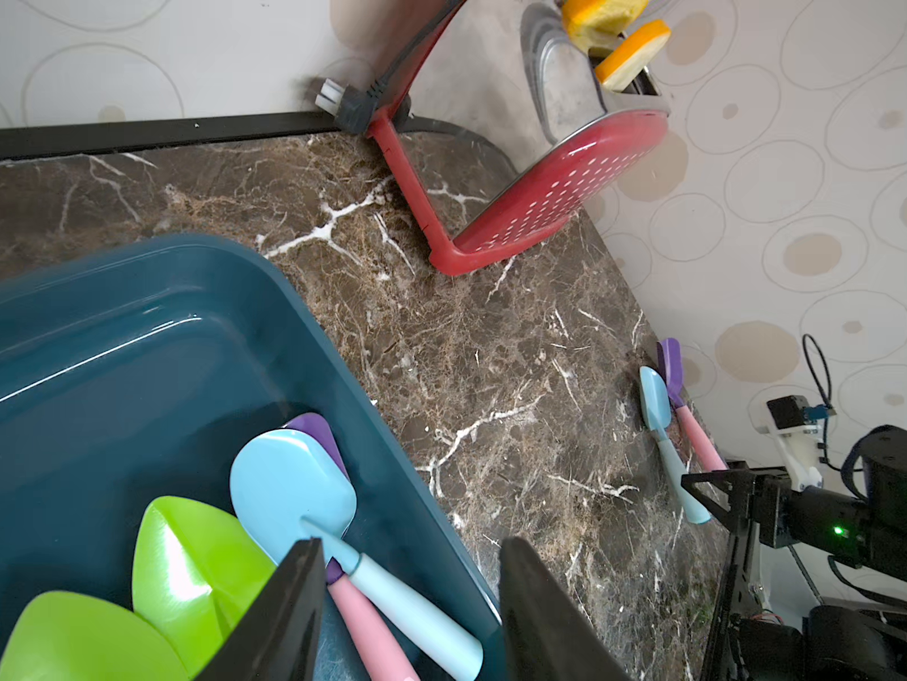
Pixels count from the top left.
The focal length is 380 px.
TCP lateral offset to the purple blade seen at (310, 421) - Left by 6.8 cm
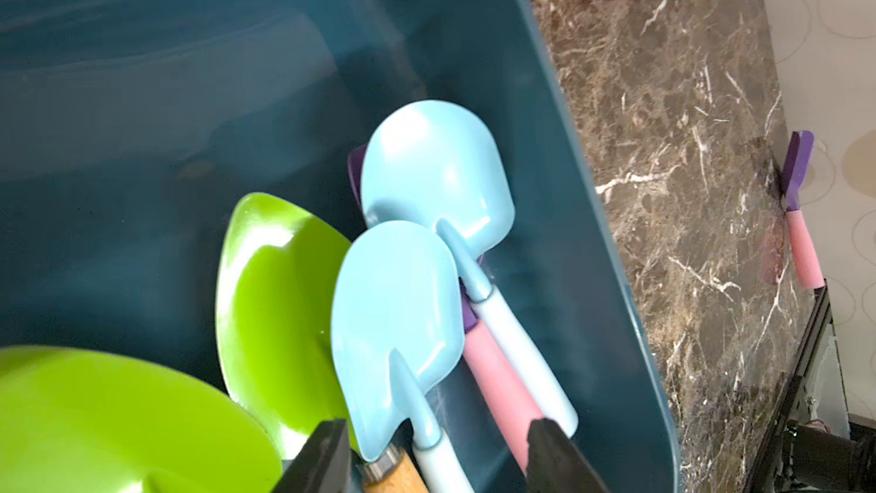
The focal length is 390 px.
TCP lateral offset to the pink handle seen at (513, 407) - Right by 4.0 cm
